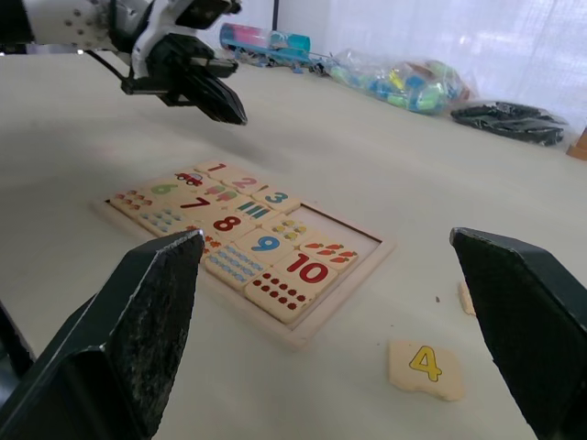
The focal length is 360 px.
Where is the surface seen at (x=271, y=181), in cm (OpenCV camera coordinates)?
(-2.1, -3.4, 33.8)

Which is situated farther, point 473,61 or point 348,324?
point 473,61

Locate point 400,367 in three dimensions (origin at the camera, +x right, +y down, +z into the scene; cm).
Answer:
(5.4, 7.5, 18.1)

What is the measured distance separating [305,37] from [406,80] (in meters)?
0.34

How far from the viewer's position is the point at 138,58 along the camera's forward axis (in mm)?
320

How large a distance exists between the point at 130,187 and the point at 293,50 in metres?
0.69

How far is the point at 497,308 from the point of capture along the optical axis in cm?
8.0

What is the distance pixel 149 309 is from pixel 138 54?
32.0 cm

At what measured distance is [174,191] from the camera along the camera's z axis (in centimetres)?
29.9

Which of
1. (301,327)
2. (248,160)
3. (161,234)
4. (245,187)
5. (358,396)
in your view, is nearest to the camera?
(358,396)

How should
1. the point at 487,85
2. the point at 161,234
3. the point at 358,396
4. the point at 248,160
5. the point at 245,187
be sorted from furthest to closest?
1. the point at 487,85
2. the point at 248,160
3. the point at 245,187
4. the point at 161,234
5. the point at 358,396

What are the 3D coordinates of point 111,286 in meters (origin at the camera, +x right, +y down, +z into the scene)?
(-0.033, 0.013, 0.066)

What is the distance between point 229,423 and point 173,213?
0.16m

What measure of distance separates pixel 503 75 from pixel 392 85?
274mm

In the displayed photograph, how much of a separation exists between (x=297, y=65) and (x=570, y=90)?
0.54 meters

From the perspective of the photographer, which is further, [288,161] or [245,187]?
[288,161]

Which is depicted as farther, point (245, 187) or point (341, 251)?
point (245, 187)

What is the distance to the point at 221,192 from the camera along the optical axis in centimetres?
30.5

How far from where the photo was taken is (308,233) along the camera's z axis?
0.874 feet

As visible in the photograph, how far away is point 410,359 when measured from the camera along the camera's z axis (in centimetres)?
18.5

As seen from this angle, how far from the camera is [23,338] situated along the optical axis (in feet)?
0.57

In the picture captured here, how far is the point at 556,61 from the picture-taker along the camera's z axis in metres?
0.68

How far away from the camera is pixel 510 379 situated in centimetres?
7.7
